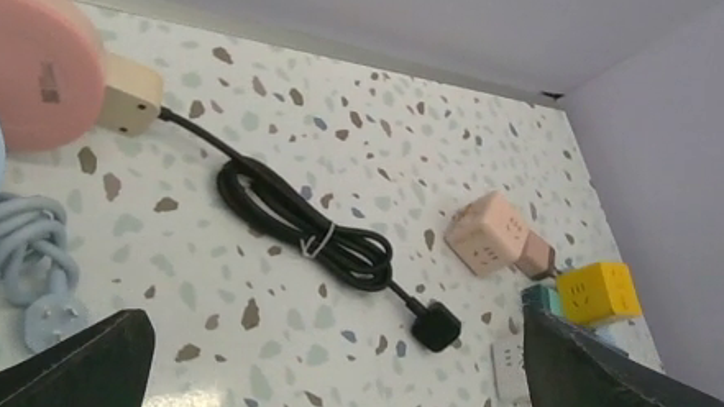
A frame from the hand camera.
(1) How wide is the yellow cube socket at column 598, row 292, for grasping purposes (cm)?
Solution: 7.5 centimetres or so.
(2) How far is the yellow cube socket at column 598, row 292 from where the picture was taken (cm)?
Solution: It's 66.9 centimetres away.
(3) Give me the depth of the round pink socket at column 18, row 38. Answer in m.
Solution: It's about 0.343 metres away.
